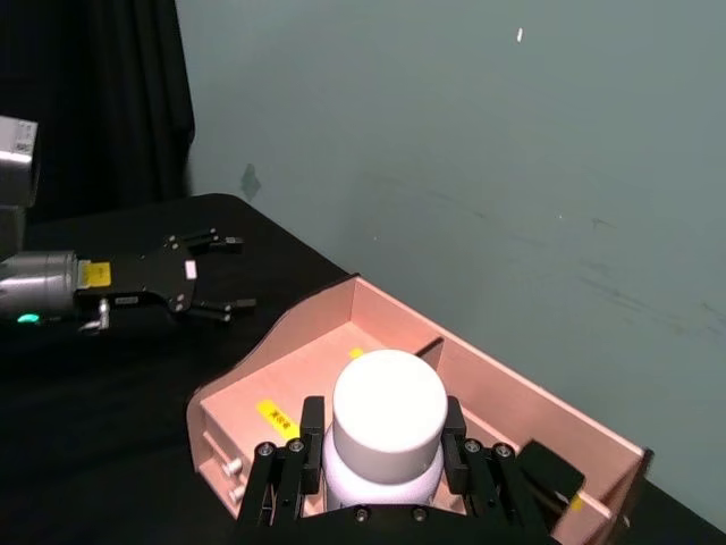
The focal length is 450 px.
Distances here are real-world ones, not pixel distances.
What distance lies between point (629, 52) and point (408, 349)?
1.022ft

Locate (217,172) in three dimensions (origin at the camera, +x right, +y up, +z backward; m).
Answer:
(-0.304, 0.215, -0.950)

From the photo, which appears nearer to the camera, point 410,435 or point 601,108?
point 410,435

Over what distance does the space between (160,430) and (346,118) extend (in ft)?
1.48

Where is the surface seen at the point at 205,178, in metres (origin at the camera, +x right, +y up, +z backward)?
(-0.346, 0.211, -1.001)

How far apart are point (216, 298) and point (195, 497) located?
293 millimetres

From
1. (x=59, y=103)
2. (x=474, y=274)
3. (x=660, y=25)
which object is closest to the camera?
(x=660, y=25)

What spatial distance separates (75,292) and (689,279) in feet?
1.70

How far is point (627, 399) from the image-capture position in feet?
1.47

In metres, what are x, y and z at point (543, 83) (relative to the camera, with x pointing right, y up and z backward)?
(0.174, 0.179, -0.419)

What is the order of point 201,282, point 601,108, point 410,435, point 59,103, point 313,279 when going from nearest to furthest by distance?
point 410,435 → point 601,108 → point 201,282 → point 313,279 → point 59,103

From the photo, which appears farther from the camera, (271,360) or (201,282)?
(201,282)

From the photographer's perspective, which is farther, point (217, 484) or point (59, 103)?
point (59, 103)

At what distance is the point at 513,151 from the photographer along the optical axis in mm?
461

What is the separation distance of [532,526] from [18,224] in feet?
1.14

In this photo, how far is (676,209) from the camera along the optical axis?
370 millimetres

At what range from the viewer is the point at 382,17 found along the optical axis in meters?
0.53

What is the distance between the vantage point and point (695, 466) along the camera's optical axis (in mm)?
418

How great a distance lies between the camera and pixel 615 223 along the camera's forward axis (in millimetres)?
409

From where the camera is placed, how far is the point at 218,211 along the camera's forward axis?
0.84 metres

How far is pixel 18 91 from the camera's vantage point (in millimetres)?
842

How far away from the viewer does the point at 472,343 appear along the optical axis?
1.884 feet

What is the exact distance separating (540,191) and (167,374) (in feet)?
1.44
